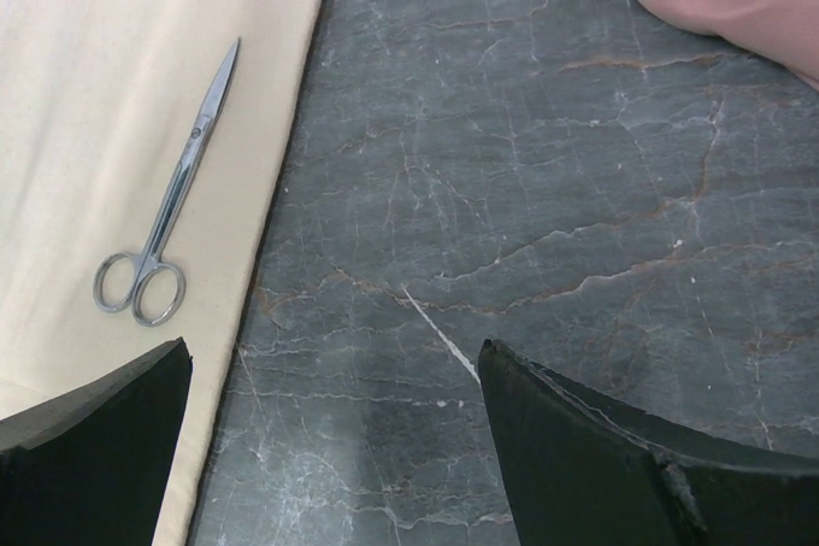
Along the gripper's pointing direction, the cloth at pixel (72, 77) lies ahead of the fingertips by 22.0 cm.
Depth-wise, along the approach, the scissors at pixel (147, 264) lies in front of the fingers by 9.2 cm.
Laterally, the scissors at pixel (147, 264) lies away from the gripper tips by 9.3 cm to the left.
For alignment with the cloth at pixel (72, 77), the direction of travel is left.
